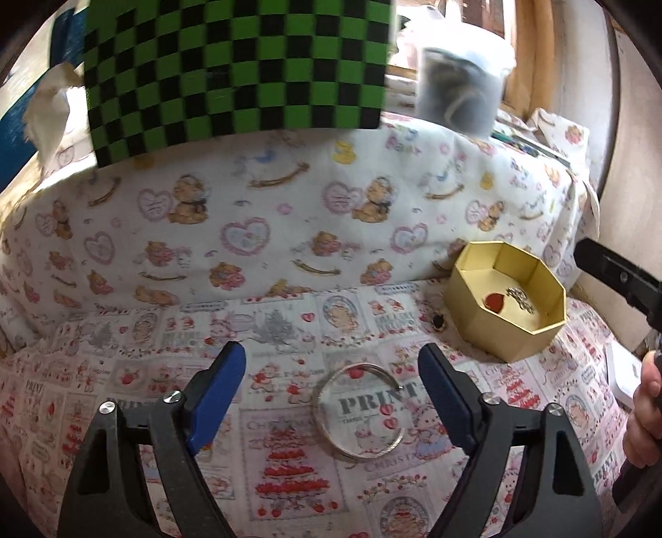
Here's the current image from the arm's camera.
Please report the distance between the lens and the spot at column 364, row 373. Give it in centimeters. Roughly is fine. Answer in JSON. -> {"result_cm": 17}
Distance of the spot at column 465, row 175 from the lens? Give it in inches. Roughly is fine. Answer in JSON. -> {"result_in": 7}
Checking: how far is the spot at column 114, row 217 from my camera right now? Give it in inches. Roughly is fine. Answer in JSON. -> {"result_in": 5}
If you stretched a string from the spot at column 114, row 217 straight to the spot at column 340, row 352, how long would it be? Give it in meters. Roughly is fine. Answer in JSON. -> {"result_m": 0.20}
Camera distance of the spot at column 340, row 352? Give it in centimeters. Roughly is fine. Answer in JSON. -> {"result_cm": 18}
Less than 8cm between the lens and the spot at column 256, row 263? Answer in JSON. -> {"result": false}
